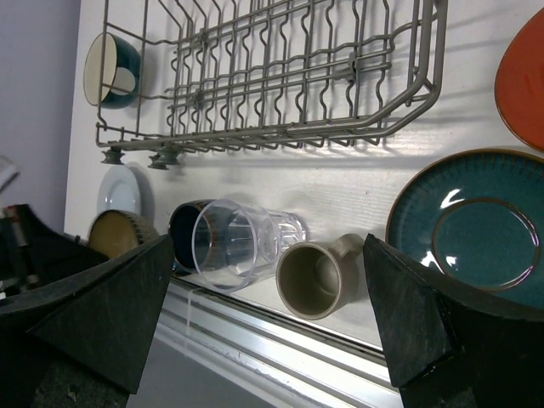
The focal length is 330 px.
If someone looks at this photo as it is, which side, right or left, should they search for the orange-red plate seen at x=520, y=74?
Right

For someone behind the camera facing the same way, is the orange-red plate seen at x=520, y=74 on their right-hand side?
Yes

